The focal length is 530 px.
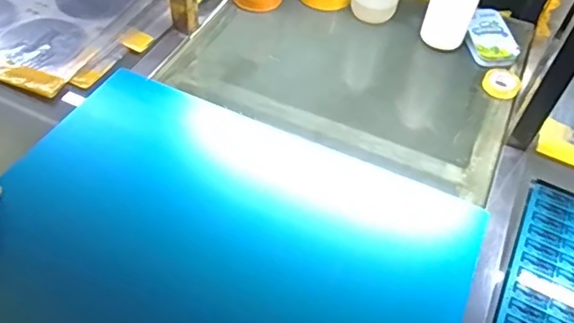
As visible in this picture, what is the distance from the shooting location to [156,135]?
2.222 feet

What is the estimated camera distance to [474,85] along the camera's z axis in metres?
0.77

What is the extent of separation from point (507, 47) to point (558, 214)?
274mm

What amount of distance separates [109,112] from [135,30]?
0.552 ft

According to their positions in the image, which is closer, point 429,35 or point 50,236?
point 50,236

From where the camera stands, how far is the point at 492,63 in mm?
780

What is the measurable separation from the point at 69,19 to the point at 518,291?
2.254 ft

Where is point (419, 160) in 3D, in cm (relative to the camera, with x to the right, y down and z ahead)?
(16.8, -0.2, 68.2)

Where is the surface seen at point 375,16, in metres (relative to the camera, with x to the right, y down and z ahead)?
(0.138, -0.227, 0.838)

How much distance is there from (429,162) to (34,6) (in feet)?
2.02

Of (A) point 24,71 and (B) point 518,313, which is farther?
(A) point 24,71

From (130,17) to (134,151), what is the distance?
242 mm

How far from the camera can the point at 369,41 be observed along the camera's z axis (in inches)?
33.86

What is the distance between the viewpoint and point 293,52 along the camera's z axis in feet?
2.85

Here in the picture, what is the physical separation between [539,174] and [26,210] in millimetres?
611

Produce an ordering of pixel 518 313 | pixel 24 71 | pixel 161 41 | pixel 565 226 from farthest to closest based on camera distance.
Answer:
pixel 161 41 > pixel 24 71 > pixel 565 226 > pixel 518 313

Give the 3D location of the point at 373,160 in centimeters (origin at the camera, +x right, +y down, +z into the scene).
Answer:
(11.2, -0.2, 69.3)

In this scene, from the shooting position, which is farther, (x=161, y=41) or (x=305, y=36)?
(x=305, y=36)

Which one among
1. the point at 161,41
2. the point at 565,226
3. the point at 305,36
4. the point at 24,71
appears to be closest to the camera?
the point at 565,226

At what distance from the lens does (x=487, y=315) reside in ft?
1.81

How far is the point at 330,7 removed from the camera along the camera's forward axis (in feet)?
2.77

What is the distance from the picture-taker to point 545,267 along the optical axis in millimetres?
594

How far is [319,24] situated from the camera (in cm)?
87.3
